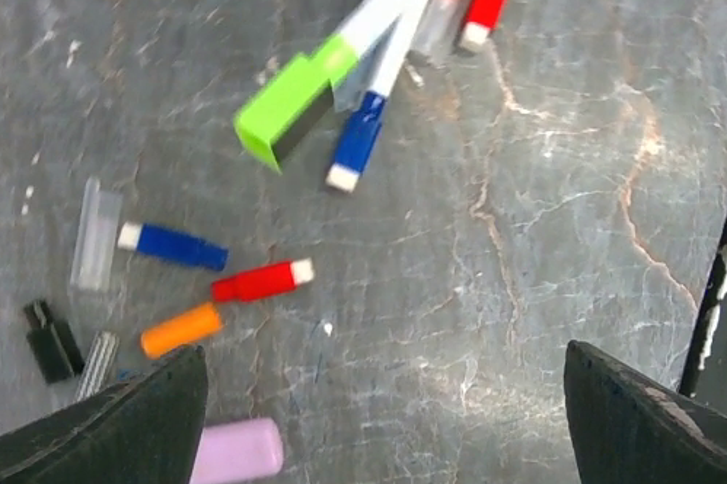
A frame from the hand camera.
Prompt: How far apart are the fingertips and the purple pen? Report lengths in centimetres.
Response: Roughly 12.6 cm.

